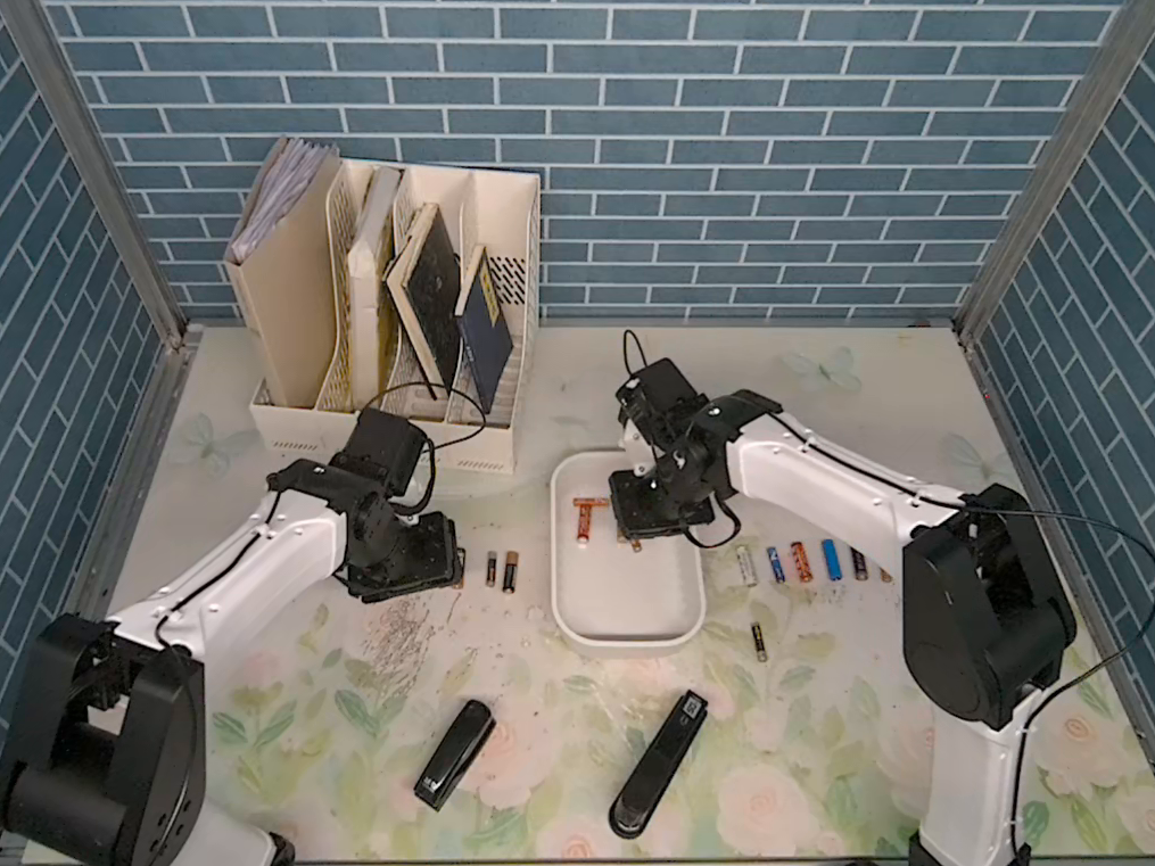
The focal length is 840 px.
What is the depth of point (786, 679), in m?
0.90
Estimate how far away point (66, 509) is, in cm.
100.1
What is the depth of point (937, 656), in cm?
52.7
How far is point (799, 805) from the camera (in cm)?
82.1
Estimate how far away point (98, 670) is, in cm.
47.8
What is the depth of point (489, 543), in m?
1.01
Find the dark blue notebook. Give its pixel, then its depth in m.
(487, 348), 1.044 m
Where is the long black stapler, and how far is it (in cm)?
(643, 785), 78.8 cm
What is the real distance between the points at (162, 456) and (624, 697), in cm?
65.7
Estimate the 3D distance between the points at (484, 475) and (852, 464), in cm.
55.0
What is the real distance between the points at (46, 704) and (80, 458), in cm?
66.9
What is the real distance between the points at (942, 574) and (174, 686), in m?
0.44
